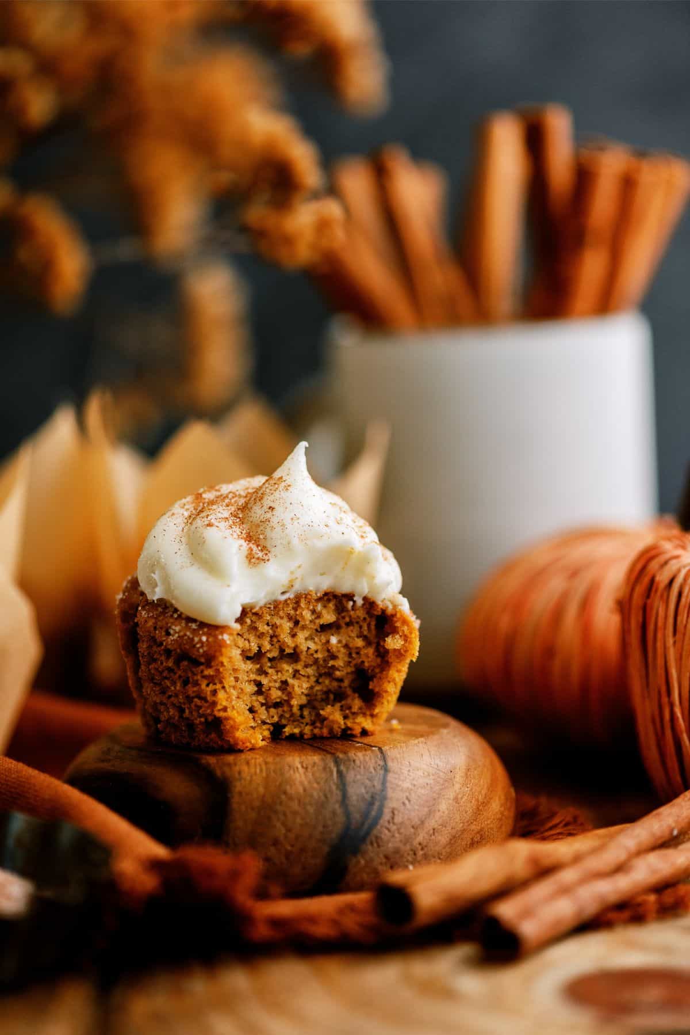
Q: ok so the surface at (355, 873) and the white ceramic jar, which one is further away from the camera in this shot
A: The white ceramic jar is the more distant one.
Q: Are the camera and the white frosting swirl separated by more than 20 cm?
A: yes
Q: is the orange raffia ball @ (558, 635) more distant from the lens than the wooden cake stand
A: yes
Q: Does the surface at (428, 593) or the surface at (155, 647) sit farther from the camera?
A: That would be the surface at (428, 593).
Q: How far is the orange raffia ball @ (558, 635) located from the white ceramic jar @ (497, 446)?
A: About 10.1 cm apart.
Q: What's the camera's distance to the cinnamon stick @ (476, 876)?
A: Close to 31.0 cm.
